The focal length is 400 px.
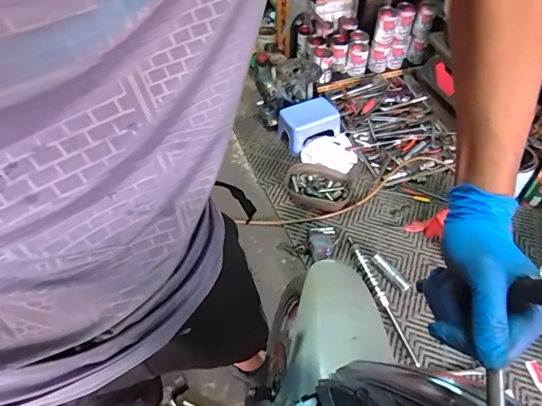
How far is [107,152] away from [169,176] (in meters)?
0.06

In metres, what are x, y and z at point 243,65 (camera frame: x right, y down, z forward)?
(-0.018, -0.097, 0.282)

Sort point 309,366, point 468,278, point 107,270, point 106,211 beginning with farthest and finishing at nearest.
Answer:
point 309,366 → point 107,270 → point 106,211 → point 468,278

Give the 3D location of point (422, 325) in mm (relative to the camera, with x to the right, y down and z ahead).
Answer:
(500, 400, 1281)

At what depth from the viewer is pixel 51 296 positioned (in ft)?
1.09

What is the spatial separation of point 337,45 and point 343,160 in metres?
0.67

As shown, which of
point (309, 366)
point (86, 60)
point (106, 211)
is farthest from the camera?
point (309, 366)

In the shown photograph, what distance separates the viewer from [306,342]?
0.60 meters

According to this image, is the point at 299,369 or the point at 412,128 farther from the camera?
the point at 412,128

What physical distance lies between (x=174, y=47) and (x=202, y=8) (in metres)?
0.03

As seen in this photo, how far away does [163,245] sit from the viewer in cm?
35.6

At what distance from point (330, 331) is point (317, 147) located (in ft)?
4.09

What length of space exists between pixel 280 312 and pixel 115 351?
682mm

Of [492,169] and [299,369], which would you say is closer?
[492,169]

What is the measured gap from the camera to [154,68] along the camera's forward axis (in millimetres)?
245

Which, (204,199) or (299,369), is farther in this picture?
(299,369)

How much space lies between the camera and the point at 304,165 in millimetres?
1684

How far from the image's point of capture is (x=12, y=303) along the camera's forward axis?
0.32 meters

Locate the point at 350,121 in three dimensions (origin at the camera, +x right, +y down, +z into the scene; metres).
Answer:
(0.386, -0.388, 1.854)

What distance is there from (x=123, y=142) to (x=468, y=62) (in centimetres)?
26.1

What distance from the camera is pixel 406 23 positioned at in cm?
194.5

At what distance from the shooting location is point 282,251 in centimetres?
150.9

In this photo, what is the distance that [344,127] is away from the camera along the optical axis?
1834 millimetres
